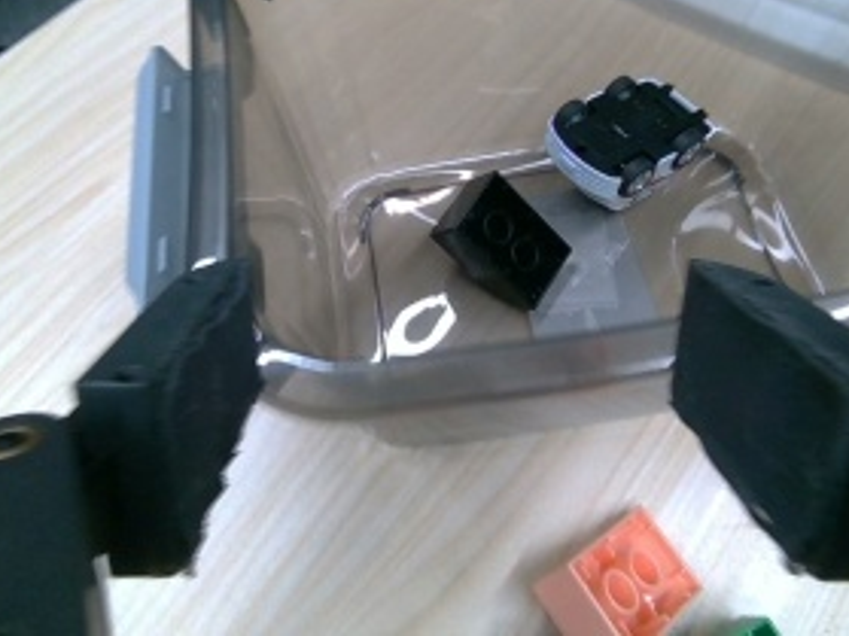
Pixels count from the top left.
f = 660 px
direction to move the black brick located at (503, 235) to reach the small black-and-white toy car, left or right: right
With the camera unmoved, the horizontal direction the orange brick located at (613, 585) must move in to be centred is left.
Along the image's vertical axis, the orange brick located at (613, 585) is displaced from the small black-and-white toy car in this direction: down.
